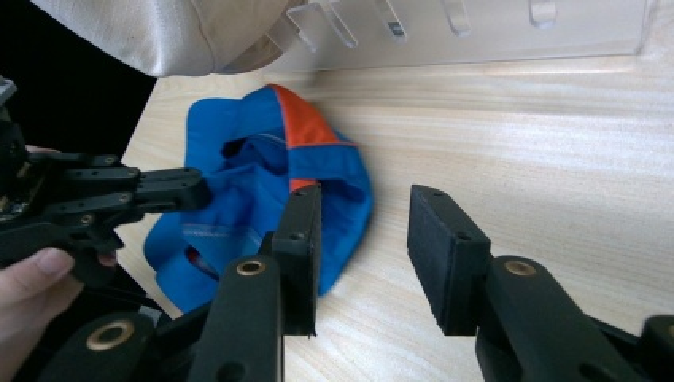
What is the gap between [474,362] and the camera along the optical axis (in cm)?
15.7

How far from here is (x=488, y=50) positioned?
0.19 m

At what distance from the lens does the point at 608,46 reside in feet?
0.52

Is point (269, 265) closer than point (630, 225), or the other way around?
point (269, 265)

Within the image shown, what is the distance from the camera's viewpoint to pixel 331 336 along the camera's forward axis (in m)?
0.21

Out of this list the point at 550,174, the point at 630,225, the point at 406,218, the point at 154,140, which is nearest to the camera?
the point at 630,225

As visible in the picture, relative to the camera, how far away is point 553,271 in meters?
0.15

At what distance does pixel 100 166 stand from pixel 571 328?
0.880 feet

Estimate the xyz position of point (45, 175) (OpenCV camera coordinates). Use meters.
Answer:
(-0.183, -0.009, 0.216)

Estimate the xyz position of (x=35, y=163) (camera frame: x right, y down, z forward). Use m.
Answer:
(-0.195, -0.018, 0.222)

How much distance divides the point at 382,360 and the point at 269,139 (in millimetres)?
154

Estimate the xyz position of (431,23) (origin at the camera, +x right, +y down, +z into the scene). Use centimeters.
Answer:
(5.1, -9.0, 18.4)

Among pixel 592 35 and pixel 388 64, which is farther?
pixel 388 64

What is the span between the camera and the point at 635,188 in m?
0.14

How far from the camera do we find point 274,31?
252 millimetres

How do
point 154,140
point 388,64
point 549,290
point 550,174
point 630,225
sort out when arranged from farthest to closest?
point 154,140, point 388,64, point 550,174, point 630,225, point 549,290

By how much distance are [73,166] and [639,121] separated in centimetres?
32.0

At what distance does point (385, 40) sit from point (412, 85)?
0.111 feet

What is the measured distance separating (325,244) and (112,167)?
0.15 metres

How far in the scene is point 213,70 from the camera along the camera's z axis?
0.648 feet

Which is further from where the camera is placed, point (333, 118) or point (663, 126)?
point (333, 118)

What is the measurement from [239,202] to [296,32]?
12.7 cm

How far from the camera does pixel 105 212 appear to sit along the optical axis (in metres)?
0.20
